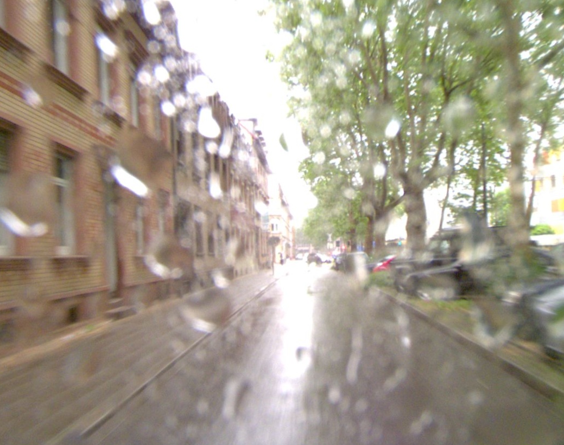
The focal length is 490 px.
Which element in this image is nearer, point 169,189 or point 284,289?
point 169,189

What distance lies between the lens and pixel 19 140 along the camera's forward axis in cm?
806

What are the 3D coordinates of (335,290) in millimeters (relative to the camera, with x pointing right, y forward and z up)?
(2182, 19472, -2749)

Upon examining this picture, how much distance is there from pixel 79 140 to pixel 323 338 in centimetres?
629

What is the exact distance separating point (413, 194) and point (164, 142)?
9.48m

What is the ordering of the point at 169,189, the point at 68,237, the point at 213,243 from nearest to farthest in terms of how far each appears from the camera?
the point at 68,237, the point at 169,189, the point at 213,243

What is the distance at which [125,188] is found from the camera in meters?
12.6

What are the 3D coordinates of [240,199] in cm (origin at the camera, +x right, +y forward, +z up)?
(-263, 3320, 142)

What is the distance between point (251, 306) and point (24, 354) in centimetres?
814

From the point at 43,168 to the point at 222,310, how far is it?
668cm

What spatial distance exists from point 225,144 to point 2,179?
804 inches

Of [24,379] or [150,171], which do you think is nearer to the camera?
[24,379]

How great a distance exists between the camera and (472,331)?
345 inches

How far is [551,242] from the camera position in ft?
147

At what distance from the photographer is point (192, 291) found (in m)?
19.2

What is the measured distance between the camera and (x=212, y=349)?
8.65 meters

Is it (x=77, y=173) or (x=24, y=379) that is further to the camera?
(x=77, y=173)

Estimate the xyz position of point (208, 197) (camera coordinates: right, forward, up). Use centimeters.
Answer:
(-326, 2286, 108)

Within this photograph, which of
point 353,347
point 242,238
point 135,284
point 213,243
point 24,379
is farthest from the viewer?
point 242,238

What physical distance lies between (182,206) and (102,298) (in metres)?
8.15

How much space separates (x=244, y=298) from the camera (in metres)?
17.7

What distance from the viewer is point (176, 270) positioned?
16.8 m

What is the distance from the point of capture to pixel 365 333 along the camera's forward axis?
945 centimetres
